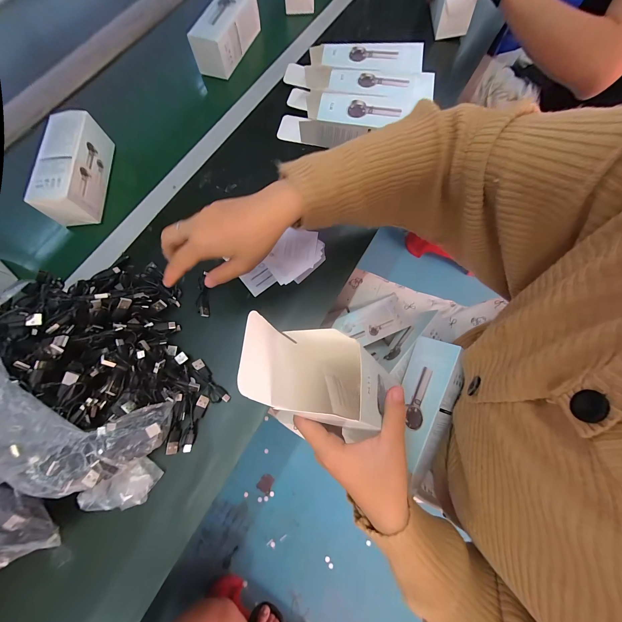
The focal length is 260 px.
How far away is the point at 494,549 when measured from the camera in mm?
226

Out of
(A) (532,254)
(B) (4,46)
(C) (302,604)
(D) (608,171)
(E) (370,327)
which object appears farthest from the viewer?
(C) (302,604)

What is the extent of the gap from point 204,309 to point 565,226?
1.283 feet

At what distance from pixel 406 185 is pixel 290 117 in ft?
0.950

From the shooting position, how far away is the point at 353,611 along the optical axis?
33.71 inches

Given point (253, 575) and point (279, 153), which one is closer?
point (279, 153)

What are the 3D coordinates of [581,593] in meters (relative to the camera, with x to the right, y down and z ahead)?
(0.162, 0.169, 0.158)

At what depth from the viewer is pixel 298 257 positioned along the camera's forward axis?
0.344 meters

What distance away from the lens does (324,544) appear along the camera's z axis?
0.895m

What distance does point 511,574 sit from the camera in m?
0.209

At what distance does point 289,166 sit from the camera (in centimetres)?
25.5

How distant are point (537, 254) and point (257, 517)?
1093mm

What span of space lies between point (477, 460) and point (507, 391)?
0.074 metres

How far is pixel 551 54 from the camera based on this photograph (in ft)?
1.554

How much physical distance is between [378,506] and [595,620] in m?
0.128

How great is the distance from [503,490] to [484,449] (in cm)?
3.3

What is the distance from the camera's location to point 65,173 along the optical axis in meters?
0.369

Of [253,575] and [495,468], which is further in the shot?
[253,575]

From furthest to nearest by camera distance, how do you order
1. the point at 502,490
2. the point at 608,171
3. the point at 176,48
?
1. the point at 176,48
2. the point at 502,490
3. the point at 608,171

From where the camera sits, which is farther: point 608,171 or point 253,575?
point 253,575

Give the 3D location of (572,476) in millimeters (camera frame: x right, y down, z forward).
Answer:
(178, 113, 179)

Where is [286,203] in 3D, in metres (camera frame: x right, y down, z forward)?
(-0.022, -0.099, 0.244)

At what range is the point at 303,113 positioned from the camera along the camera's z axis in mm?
456
